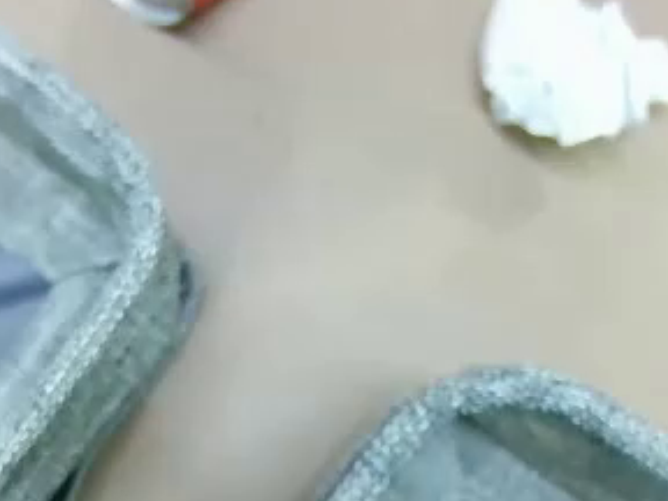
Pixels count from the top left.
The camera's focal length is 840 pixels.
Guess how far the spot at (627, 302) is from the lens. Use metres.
0.270 m
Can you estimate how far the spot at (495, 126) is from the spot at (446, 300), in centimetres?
6.3 cm
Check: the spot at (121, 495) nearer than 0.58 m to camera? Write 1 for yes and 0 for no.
1
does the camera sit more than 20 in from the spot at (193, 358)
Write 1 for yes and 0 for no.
0
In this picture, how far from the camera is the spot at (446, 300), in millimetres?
262 mm
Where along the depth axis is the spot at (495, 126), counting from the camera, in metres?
0.280 m
